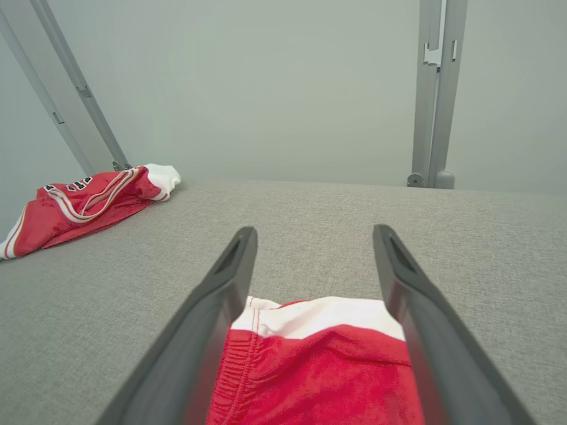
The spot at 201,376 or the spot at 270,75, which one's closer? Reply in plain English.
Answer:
Closer: the spot at 201,376
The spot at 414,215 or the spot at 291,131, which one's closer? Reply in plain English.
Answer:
Closer: the spot at 414,215
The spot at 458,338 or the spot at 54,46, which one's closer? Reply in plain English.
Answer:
Closer: the spot at 458,338
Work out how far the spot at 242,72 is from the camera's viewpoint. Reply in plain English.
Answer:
Roughly 632 mm.
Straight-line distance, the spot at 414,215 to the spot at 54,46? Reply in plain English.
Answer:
I get 972 mm.
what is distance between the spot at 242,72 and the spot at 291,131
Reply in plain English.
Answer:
I'd say 161 mm.
